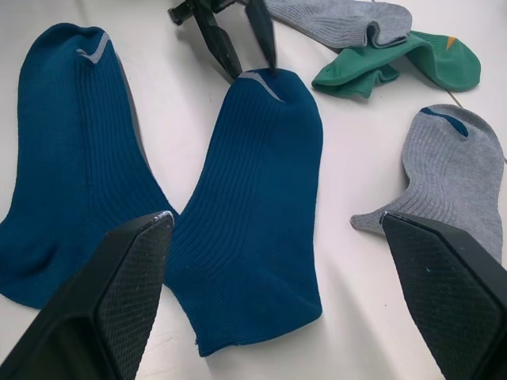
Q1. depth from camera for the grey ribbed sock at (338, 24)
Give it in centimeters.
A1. The depth is 29.4 cm.

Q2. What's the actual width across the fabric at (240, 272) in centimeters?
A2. Just about 8.4 cm.

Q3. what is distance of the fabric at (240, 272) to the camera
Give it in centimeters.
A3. Somewhere near 17.4 cm.

